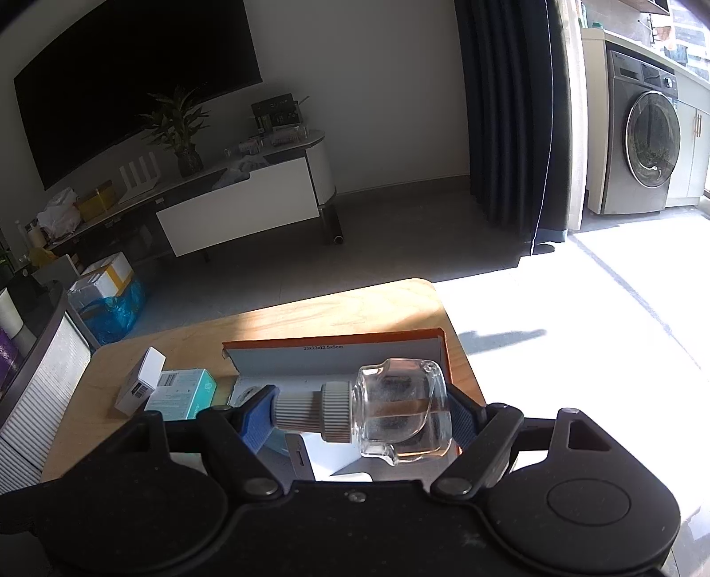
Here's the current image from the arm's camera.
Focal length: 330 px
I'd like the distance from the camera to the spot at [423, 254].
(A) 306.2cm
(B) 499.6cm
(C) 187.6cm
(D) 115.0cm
(D)
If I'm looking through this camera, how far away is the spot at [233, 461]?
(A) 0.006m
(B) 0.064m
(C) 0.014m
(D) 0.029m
(B)
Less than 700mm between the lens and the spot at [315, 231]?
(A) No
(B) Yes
(A)
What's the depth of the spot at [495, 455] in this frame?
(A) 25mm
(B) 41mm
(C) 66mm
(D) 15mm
(C)
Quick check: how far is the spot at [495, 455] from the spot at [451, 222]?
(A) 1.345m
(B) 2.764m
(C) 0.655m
(A)
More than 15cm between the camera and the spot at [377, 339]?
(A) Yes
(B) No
(A)
